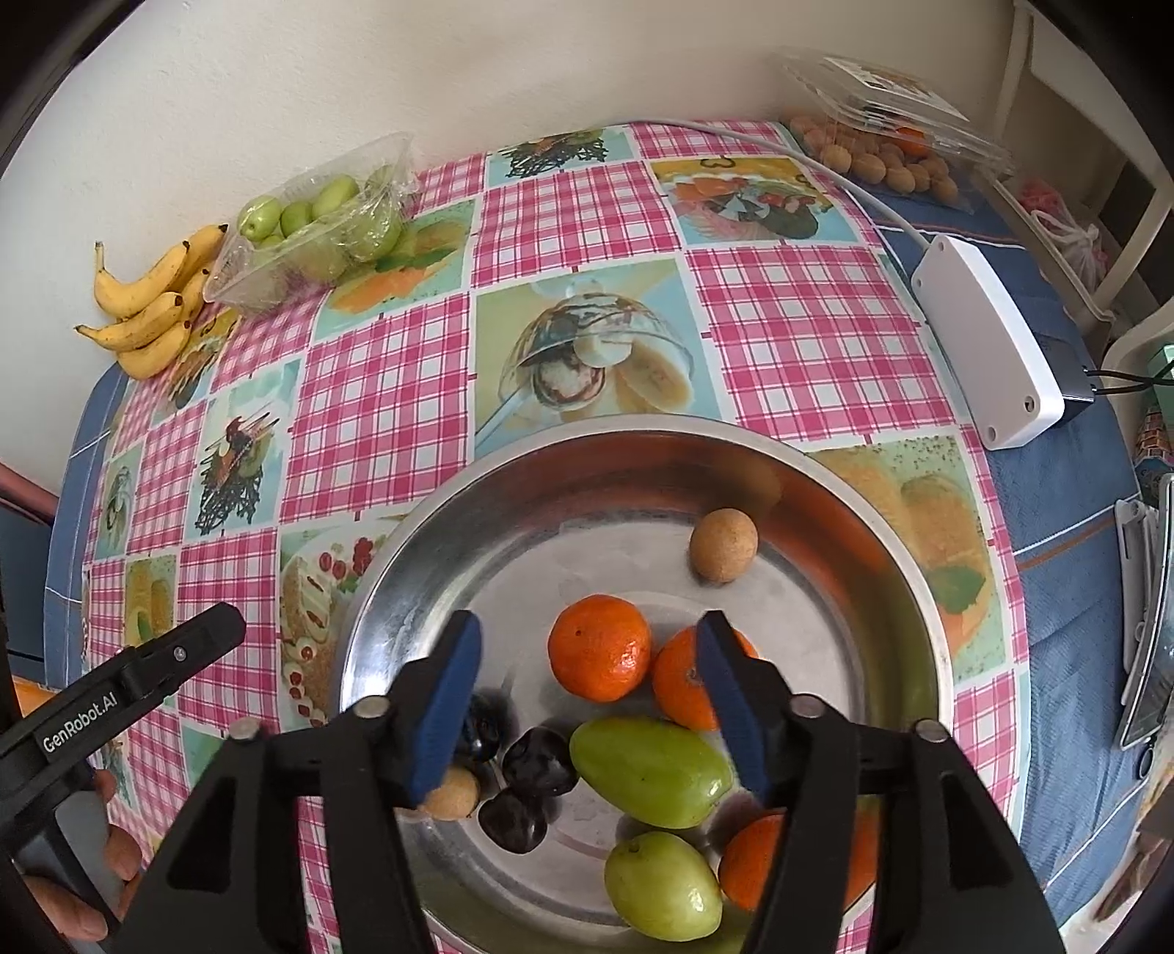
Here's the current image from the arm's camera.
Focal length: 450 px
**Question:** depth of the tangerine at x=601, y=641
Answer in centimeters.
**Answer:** It's 14.0 cm away.

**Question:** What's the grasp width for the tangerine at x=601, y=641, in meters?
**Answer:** Maybe 0.035 m.

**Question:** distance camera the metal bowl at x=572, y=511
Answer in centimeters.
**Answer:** Its depth is about 18.0 cm.

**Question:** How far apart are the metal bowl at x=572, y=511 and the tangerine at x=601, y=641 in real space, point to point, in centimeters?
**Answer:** 5.8 cm or so.

